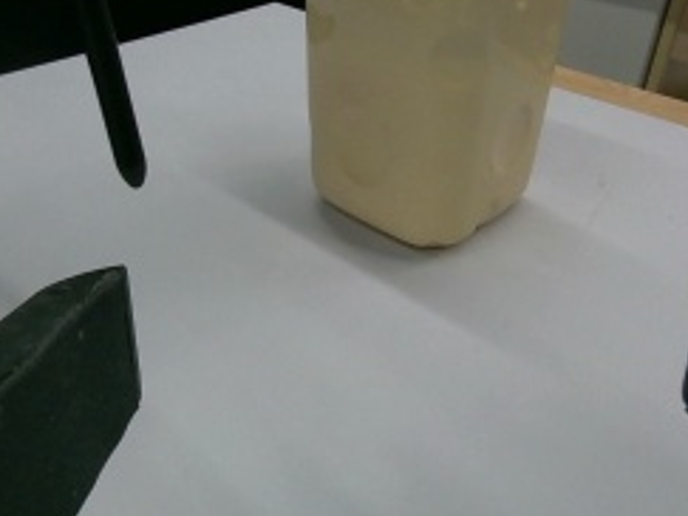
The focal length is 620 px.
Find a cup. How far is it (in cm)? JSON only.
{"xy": [437, 1], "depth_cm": 19.4}
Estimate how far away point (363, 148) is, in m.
0.246
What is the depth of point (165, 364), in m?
0.208
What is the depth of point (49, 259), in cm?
25.3
